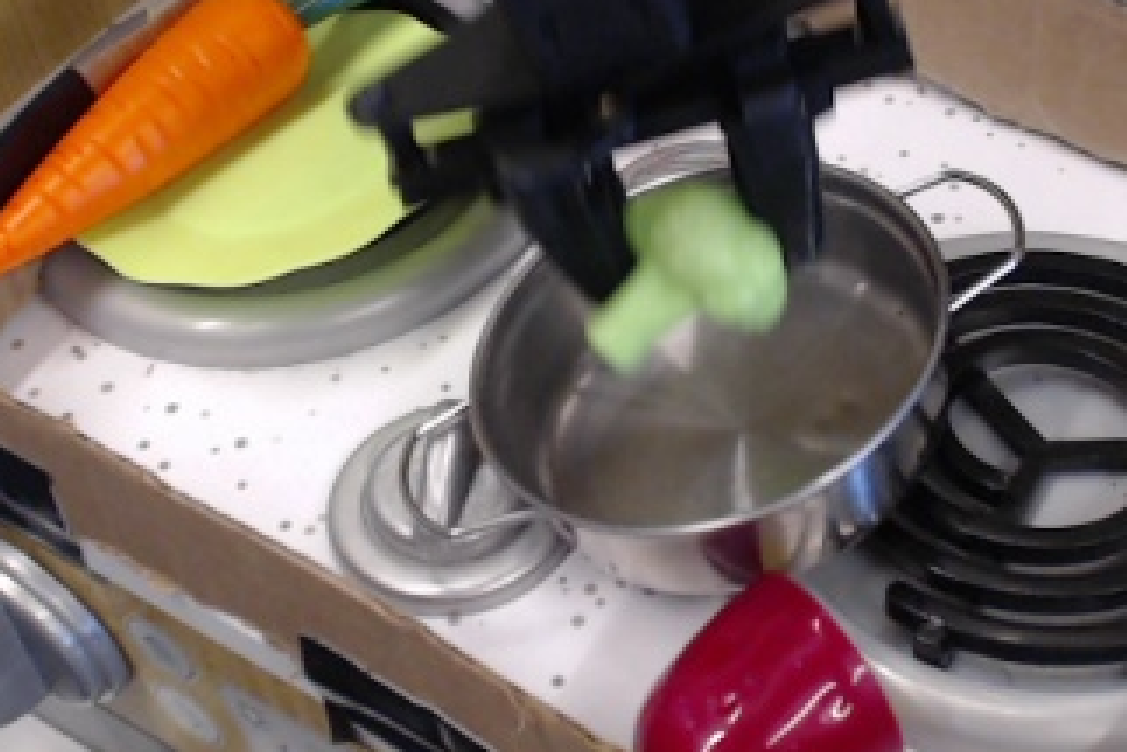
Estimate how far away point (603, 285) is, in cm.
41.6
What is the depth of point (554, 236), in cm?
40.2
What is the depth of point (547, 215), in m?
0.397
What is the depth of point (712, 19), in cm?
37.6
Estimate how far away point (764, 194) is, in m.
0.398
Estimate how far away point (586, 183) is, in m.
0.401
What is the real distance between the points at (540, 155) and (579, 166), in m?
0.009
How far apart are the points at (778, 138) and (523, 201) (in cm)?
4.9
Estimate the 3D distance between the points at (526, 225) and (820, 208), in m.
0.056
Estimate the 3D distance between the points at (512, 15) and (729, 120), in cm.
4.7
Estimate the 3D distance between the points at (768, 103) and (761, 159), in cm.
1.3
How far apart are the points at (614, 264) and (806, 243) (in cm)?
3.7
